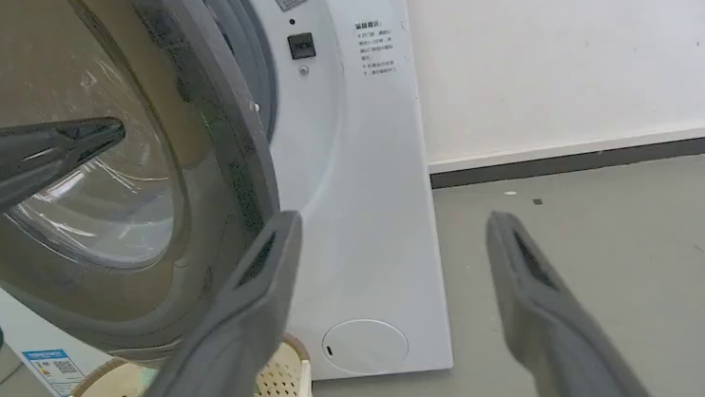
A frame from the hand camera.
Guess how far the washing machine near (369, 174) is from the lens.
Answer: 47.3 cm
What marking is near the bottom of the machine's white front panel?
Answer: There is a thin oval outline with a small dark slot at its left side.
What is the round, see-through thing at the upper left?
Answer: It is the open door of a front-loading washing machine.
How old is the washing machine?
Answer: Can't tell from the photo.
